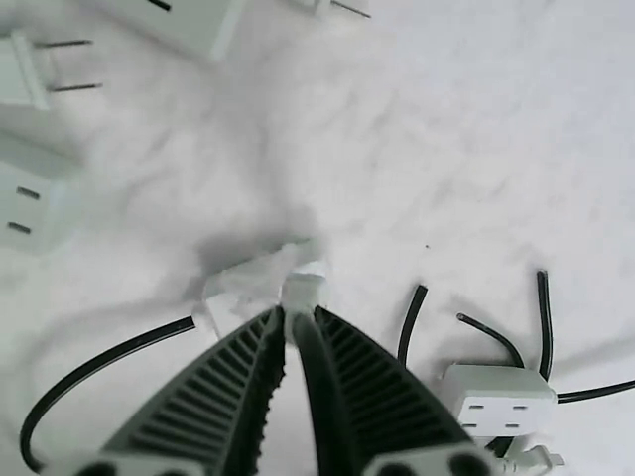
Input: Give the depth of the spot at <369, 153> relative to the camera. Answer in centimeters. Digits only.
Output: 17.8
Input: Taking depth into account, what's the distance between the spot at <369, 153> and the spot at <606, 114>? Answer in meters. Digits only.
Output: 0.106
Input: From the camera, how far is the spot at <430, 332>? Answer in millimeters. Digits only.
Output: 215
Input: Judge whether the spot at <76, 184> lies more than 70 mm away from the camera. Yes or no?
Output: yes
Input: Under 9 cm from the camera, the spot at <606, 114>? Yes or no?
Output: no
